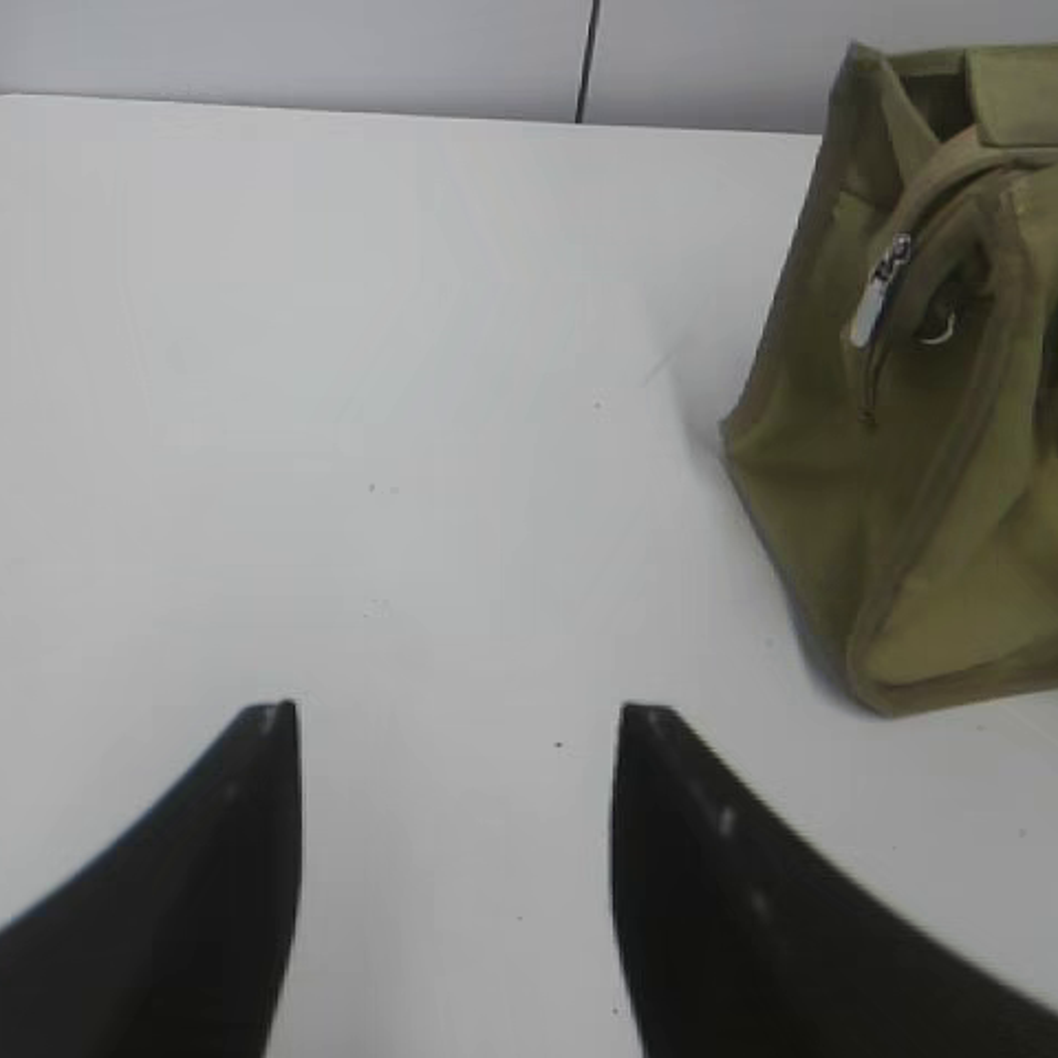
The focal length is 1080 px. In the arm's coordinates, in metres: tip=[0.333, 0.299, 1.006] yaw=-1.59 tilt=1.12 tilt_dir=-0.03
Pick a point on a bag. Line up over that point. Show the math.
Bag: at (966, 463)
Spot straight below the gripper: below the image
Gap right in the image ~ 0.165 m
Gap up in the image ~ 0.178 m
Image right, in the arm's axes = (cos(yaw), sin(yaw)) = (cos(-1.59), sin(-1.59)) = (-0.019, -1.000)
Image up, in the arm's axes = (-sin(yaw), cos(yaw)) = (1.000, -0.019)
Move = gap right * image right + gap up * image up = 0.165 * (-0.019, -1.000) + 0.178 * (1.000, -0.019) = (0.175, -0.168) m
Goal = tip + move = (0.333, 0.299) + (0.175, -0.168) = (0.508, 0.131) m
Distance to move = sqrt(0.175**2 + (-0.168)**2) = 0.243 m
Lined up to begin with (within 0.02 m)? 0.243 >= 0.02, so no
